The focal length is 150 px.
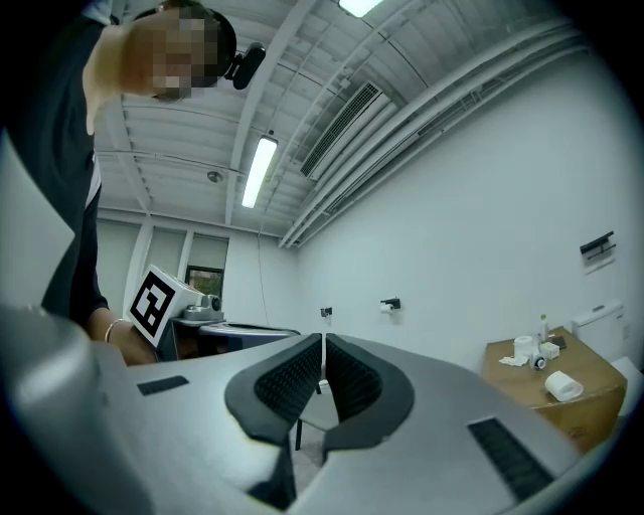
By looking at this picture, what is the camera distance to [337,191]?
188.6 cm

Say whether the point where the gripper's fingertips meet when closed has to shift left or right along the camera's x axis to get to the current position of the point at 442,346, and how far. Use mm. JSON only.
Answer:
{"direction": "right", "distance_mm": 959}

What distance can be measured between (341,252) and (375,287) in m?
0.77

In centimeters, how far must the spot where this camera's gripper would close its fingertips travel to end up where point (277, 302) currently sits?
302.3

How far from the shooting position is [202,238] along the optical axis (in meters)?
2.57

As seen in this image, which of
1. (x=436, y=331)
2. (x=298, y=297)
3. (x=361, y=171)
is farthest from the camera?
(x=298, y=297)

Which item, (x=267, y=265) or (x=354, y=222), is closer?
(x=354, y=222)

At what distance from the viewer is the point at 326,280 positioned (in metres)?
2.40

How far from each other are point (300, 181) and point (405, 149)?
4.857 feet

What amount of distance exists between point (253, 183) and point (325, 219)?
4.256ft

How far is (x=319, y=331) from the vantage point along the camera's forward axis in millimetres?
2363

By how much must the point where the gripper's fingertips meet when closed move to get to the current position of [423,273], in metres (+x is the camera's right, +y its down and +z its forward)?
(0.884, 0.083, 1.094)

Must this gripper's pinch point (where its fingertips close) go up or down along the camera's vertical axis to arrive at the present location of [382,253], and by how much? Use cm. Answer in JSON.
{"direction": "up", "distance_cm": 9.4}

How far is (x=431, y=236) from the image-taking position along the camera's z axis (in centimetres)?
117.6

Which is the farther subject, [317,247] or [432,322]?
[317,247]

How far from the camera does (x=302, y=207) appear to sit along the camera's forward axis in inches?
100.78

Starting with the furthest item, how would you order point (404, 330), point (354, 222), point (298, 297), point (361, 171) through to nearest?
point (298, 297) > point (354, 222) > point (361, 171) > point (404, 330)

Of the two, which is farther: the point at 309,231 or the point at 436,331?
the point at 309,231

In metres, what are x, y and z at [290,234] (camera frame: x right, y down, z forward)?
(-0.637, -0.433, 2.817)

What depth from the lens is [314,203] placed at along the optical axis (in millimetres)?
2094

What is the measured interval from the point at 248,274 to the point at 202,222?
1434 millimetres

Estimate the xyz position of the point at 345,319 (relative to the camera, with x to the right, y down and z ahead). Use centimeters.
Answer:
(28.7, 81.7, 191.6)

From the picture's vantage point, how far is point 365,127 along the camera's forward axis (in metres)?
1.21

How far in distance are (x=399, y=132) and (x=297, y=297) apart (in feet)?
10.25

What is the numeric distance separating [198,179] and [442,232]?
3093mm

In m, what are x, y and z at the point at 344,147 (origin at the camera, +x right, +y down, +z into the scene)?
(0.229, -1.222, 1.454)

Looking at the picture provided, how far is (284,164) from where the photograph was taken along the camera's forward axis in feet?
5.96
